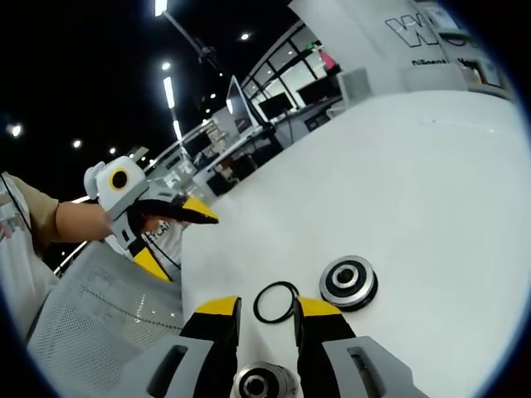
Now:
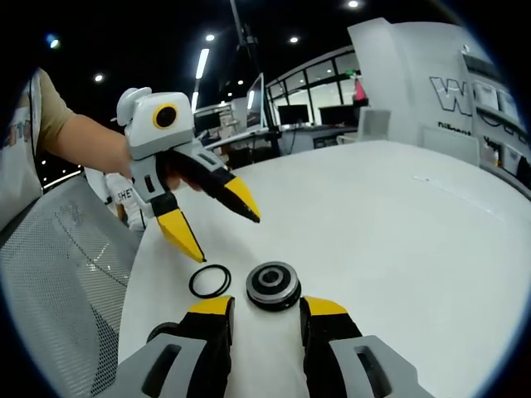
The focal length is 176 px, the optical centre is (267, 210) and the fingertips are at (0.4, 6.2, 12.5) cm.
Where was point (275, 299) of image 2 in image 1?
[355, 300]
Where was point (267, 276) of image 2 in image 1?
[341, 276]
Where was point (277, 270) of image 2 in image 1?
[350, 267]
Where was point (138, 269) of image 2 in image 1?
[186, 307]
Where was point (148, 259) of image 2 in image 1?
[192, 295]
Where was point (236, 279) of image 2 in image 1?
[304, 290]
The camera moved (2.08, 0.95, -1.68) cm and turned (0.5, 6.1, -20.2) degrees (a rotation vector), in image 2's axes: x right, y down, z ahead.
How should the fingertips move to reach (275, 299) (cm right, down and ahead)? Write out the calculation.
In image 1: (355, 300)
Lens distortion: too large to triangulate
Depth by eye ≈ 11.6 cm
Right of the camera ≈ 0.5 cm
Down from the camera ≈ 6.5 cm
From the fingertips = (right, down, depth) − fingertips = (0.5, 6.5, 11.6) − (0.4, 6.2, 12.5) = (0.1, 0.3, -0.9) cm
If I closed now, would that point be between the fingertips? yes
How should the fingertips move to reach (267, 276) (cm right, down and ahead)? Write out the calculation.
In image 1: (341, 276)
Lens distortion: too large to triangulate
Depth by eye ≈ 13.4 cm
Right of the camera ≈ 0.0 cm
Down from the camera ≈ 5.3 cm
From the fingertips = (right, down, depth) − fingertips = (0.0, 5.3, 13.4) − (0.4, 6.2, 12.5) = (-0.4, -0.9, 0.9) cm
If I closed now, would that point be between the fingertips? maybe
